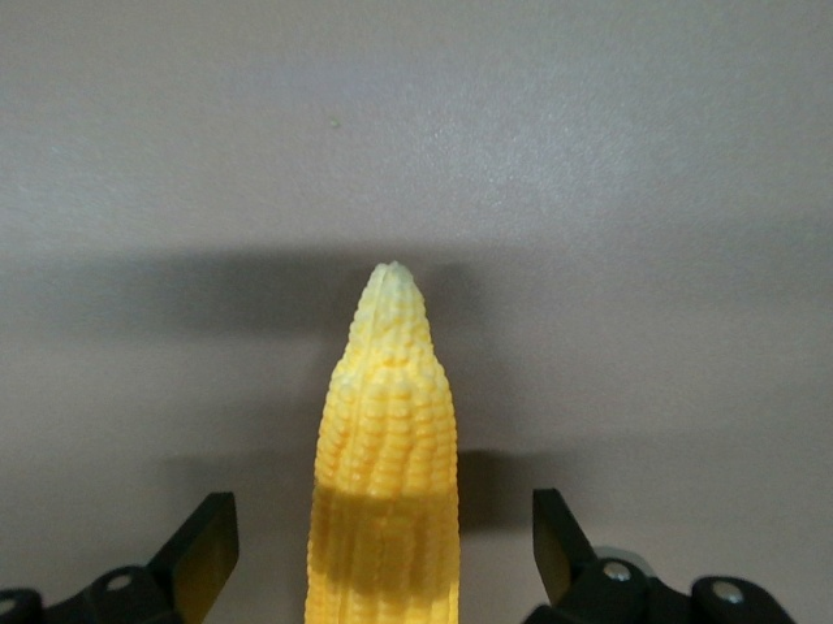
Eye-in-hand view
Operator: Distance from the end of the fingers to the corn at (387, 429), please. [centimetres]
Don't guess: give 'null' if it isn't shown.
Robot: 4.2
